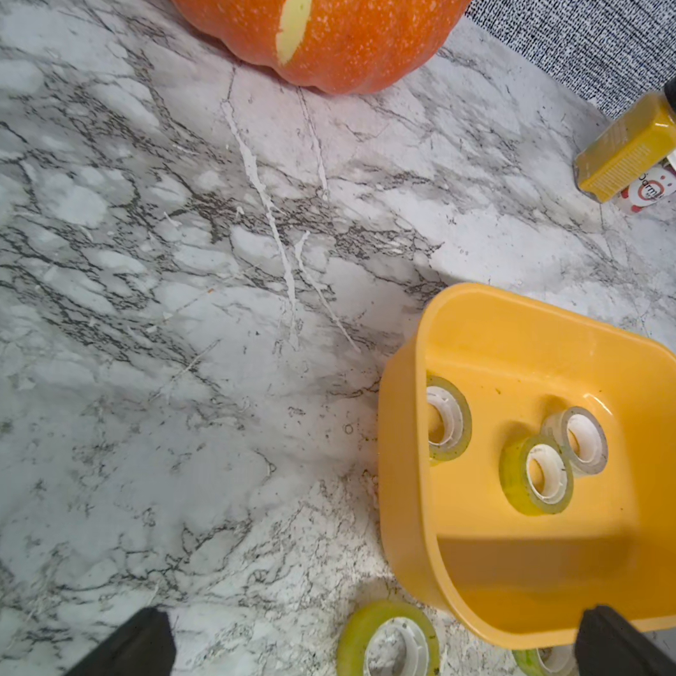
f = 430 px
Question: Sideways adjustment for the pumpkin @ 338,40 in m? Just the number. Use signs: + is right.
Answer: -0.015

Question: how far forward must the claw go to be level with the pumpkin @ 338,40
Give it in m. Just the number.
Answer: 0.218

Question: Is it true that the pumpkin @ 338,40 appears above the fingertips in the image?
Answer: yes

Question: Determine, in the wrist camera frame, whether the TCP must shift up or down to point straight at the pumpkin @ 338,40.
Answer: up

